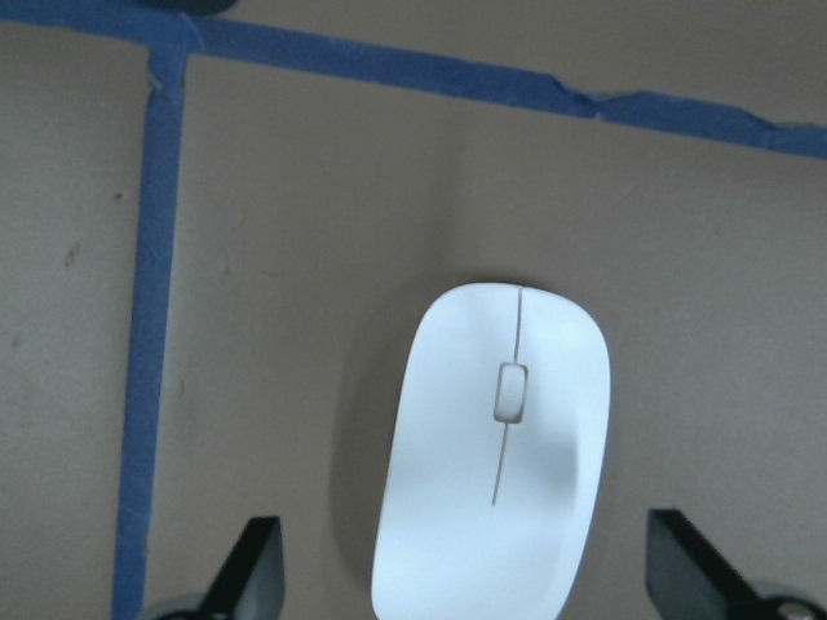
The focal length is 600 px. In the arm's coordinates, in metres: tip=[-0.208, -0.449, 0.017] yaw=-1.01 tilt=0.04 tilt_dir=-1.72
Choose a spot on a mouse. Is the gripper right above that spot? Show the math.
Mouse: pixel (498, 446)
Going straight down, the gripper lands at: (458, 517)
Gap right in the image ≈ 0.011 m
Gap up in the image ≈ 0.020 m
Image right, in the arm's axes = (cos(yaw), sin(yaw)) = (cos(-1.01), sin(-1.01)) = (0.532, -0.847)
Image up, in the arm's axes = (-sin(yaw), cos(yaw)) = (0.847, 0.532)
Move = gap right × image right + gap up × image up = 0.011 × (0.532, -0.847) + 0.020 × (0.847, 0.532) = (0.023, 0.001) m
Target = tip + move = (-0.208, -0.449) + (0.023, 0.001) = (-0.185, -0.448) m
Length of the move = √(0.023² + 0.001²) = 0.023 m
Lined up (within 0.02 m)? 0.023 ≥ 0.02, so no
